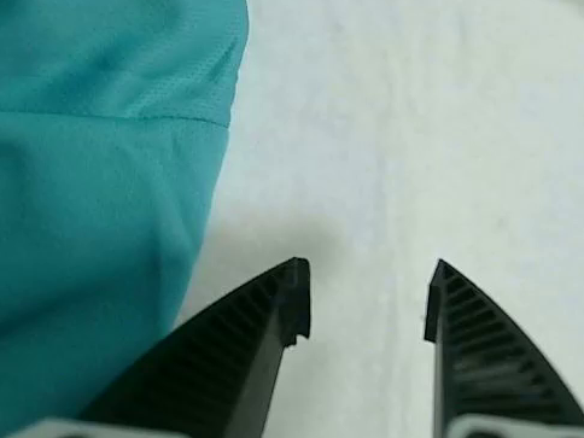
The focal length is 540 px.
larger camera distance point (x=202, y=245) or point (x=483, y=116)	point (x=483, y=116)
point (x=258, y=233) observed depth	6 inches
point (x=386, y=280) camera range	6 inches
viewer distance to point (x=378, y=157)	6 inches
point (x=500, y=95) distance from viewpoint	7 inches
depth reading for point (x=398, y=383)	6 inches
